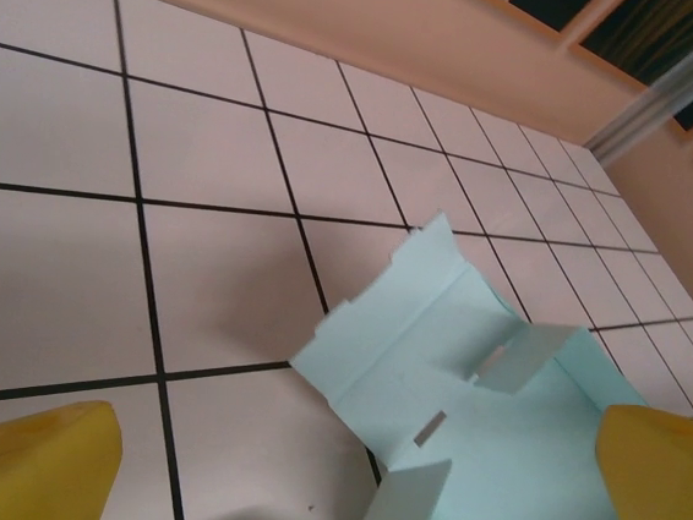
- Which of the point at (372, 147) or the point at (290, 152) is the shorter distance from the camera?
- the point at (290, 152)
- Which one is less deep in the scene, the point at (265, 405) or the point at (418, 78)?
- the point at (265, 405)
- How far back from the lens is the point at (481, 283) (millimeters)?
- 245 millimeters
